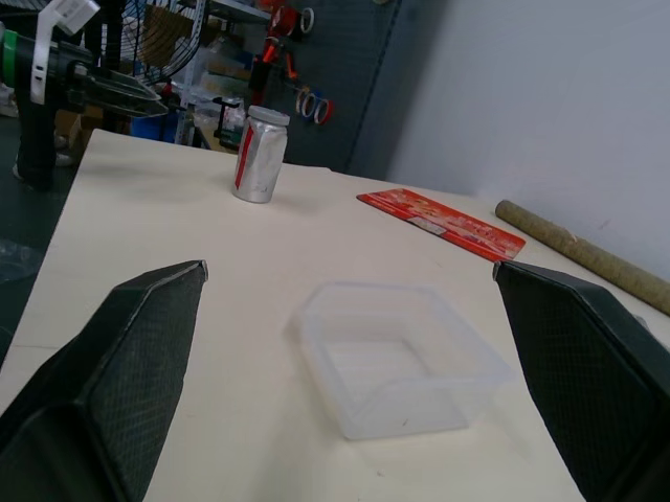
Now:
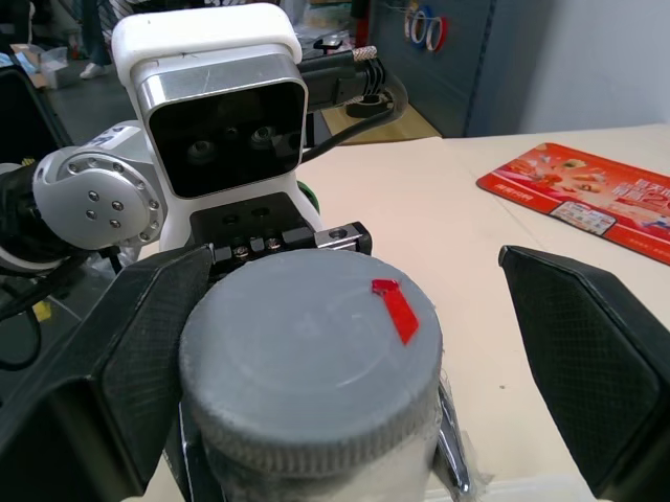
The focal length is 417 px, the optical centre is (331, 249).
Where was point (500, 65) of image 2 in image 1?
[370, 142]
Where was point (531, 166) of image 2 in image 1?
[393, 197]
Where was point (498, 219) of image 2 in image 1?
[373, 216]
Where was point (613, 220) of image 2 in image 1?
[445, 230]
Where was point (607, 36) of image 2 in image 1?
[441, 137]
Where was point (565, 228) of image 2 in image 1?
[416, 228]
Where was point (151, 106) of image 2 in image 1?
out of view
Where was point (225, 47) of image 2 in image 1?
out of view
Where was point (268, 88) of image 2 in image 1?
out of view
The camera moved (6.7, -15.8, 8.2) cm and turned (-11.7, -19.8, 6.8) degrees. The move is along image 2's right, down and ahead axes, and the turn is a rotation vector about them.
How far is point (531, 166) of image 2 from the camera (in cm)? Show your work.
Match in image 1: (393, 197)
Lens distortion: small
With the camera's turn undone = (393, 197) rotated by (11.7, 19.8, -6.8) degrees = (550, 76)
Shift in y = 76 - 166 = -90 px
Pixels from centre = 76 - 249 = -173 px
Depth = (focal length * move down - pixels from centre * move ahead) / shift = (417 * (-15.8) - (-173) * 8.2) / (-90) = (-6588.6 - (-1418.6)) / (-90) = -5170 / (-90) = 57.4 cm
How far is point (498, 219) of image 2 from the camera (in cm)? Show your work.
Match in image 1: (373, 216)
Lens distortion: small
With the camera's turn undone = (373, 216) rotated by (11.7, 19.8, -6.8) degrees = (525, 104)
Shift in y = 104 - 219 = -115 px
Pixels from centre = 104 - 249 = -145 px
Depth = (focal length * move down - pixels from centre * move ahead) / shift = (417 * (-15.8) - (-145) * 8.2) / (-115) = (-6588.6 - (-1189)) / (-115) = -5399.6 / (-115) = 47.0 cm
